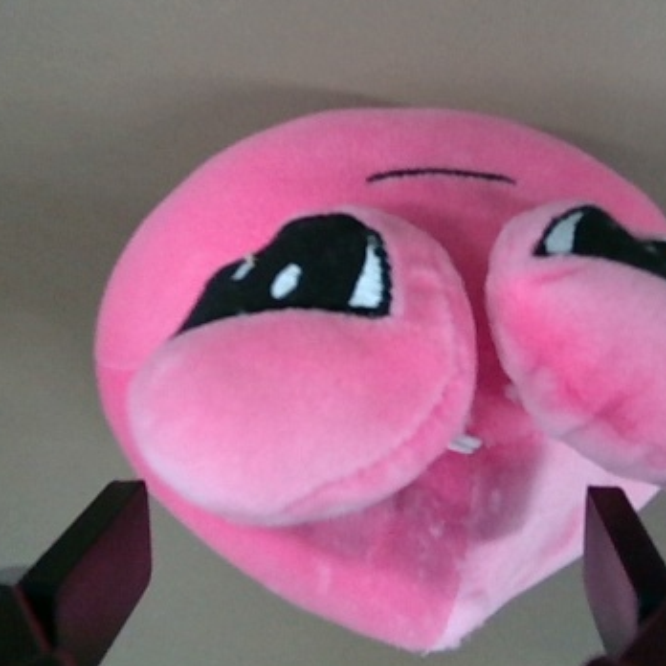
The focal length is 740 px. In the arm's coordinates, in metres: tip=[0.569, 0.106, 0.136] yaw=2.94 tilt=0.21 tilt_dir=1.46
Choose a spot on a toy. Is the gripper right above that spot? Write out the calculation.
Toy: pixel (395, 328)
Spot straight below the gripper: (375, 489)
Gap right in the image: about 0.006 m
Gap up in the image: about 0.051 m
Image right, in the arm's axes = (cos(yaw), sin(yaw)) = (cos(2.94), sin(2.94)) = (-0.980, 0.200)
Image up, in the arm's axes = (-sin(yaw), cos(yaw)) = (-0.200, -0.980)
Move = gap right * image right + gap up * image up = 0.006 * (-0.980, 0.200) + 0.051 * (-0.200, -0.980) = (-0.016, -0.049) m
Target = tip + move = (0.569, 0.106) + (-0.016, -0.049) = (0.553, 0.057) m
Distance to move = sqrt((-0.016)^2 + (-0.049)^2) = 0.052 m
Lined up (within 0.02 m)? 0.052 >= 0.02, so no
